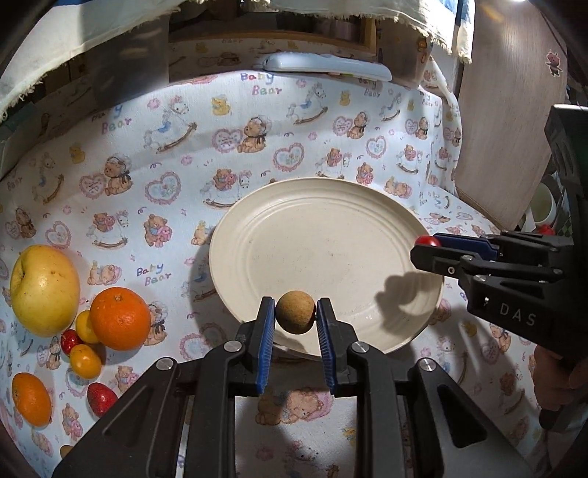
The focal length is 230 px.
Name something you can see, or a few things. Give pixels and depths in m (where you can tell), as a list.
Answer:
- cream plate [323, 221]: 0.222 m
- yellow apple [44, 291]
- wooden board [511, 110]
- small tan round fruit [295, 311]: 0.108 m
- red cherry tomato [427, 241]: 0.145 m
- white remote control [327, 66]: 0.163 m

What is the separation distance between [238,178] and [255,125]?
0.057 meters

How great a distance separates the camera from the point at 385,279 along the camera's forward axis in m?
0.179

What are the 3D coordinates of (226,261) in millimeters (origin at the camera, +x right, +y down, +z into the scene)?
(-52, 13, 172)

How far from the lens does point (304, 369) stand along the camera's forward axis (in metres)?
0.131

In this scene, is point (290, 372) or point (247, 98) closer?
point (290, 372)

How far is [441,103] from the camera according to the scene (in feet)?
0.887

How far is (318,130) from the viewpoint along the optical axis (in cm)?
22.0

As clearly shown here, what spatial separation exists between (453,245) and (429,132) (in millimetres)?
247

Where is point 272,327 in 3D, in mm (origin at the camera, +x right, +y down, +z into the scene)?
(-10, 38, 100)

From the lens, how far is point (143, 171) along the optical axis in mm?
158

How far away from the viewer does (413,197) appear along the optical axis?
30.7cm

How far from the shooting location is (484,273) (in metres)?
0.085

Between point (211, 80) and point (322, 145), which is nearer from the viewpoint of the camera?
point (211, 80)

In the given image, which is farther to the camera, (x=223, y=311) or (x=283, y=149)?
(x=283, y=149)

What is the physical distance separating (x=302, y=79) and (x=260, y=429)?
276 mm

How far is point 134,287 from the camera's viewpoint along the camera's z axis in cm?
16.6

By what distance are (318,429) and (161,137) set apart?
0.238 meters
